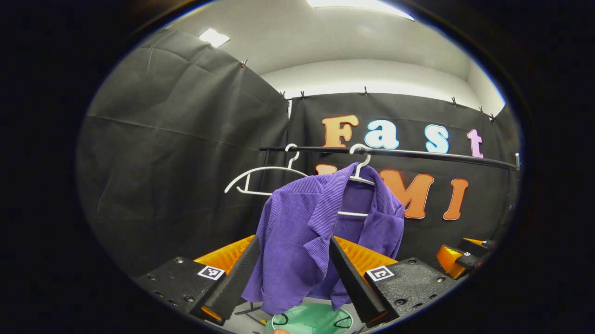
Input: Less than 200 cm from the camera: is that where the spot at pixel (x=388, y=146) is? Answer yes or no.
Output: yes
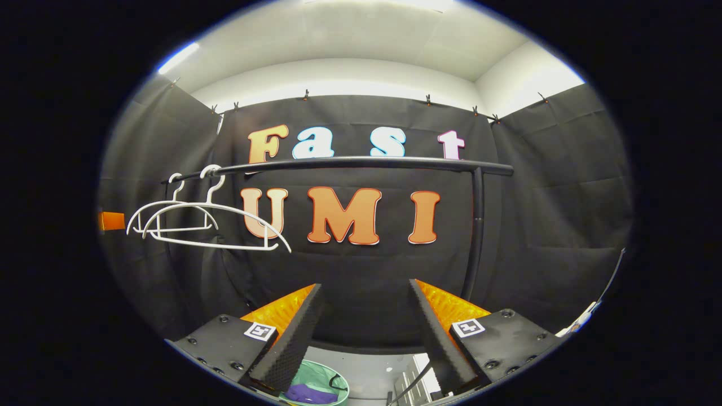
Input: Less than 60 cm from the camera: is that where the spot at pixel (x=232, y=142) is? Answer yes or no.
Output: no
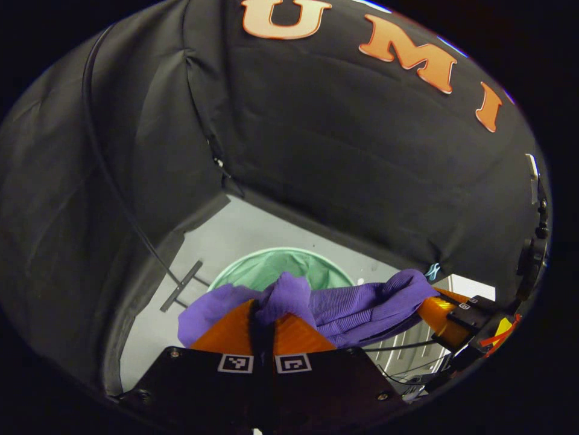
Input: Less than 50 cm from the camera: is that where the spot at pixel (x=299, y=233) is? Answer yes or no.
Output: no
